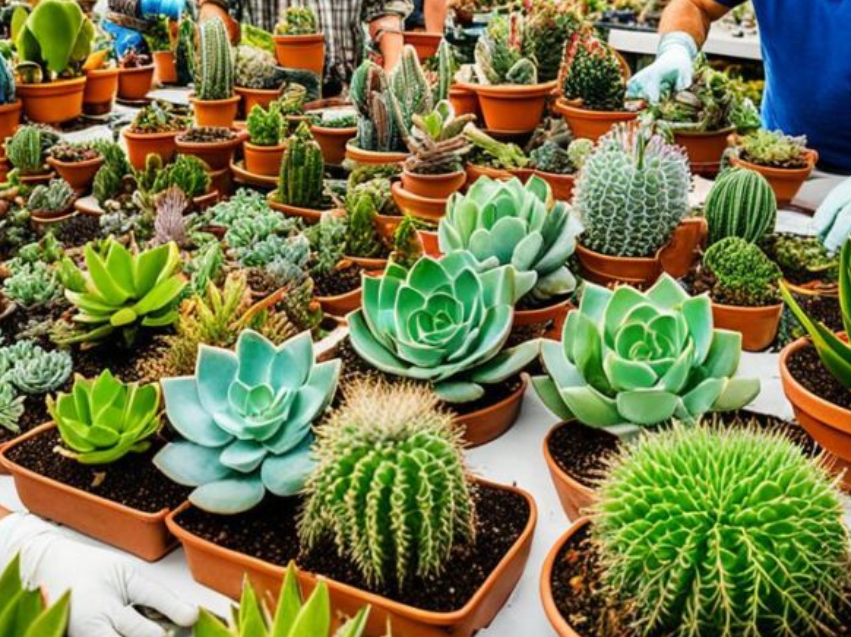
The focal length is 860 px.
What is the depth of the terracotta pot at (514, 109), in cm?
200.6
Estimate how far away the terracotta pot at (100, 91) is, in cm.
272.5
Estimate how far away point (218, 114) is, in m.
2.31
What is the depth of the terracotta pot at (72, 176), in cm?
216.0
